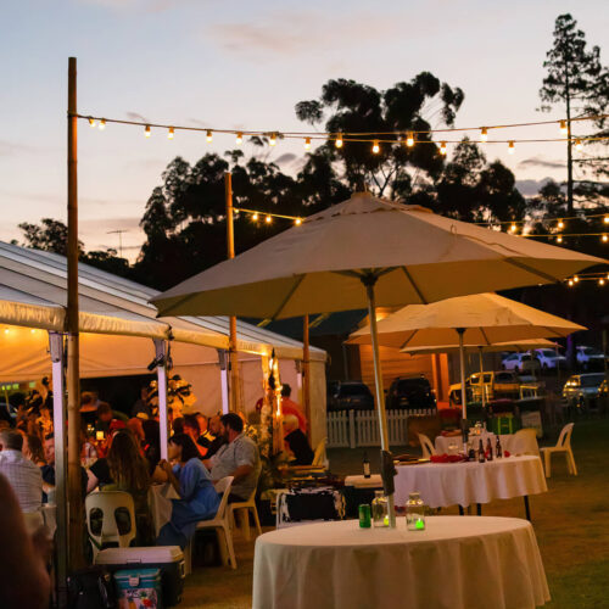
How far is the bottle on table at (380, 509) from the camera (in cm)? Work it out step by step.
Endpoints: (378, 491), (381, 527)
Real size: about 19.2 cm
Size in pixels = sqrt((381 - 378)^2 + (527 - 491)^2) = 36 px
Focal length: about 1140 px
Depth = focal length * real size / size in pixels = 1140 * 19.2 / 36 = 608.0 cm
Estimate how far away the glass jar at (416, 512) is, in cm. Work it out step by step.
Endpoints: (414, 493), (416, 531)
Real size: about 19.5 cm
Size in pixels = sqrt((416 - 414)^2 + (531 - 493)^2) = 38 px
Depth = focal length * real size / size in pixels = 1140 * 19.5 / 38 = 585.0 cm
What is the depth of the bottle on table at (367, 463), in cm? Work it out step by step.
Endpoints: (365, 451), (367, 478)
Real size: about 24.6 cm
Size in pixels = sqrt((367 - 365)^2 + (478 - 451)^2) = 27 px
Depth = focal length * real size / size in pixels = 1140 * 24.6 / 27 = 1038.7 cm
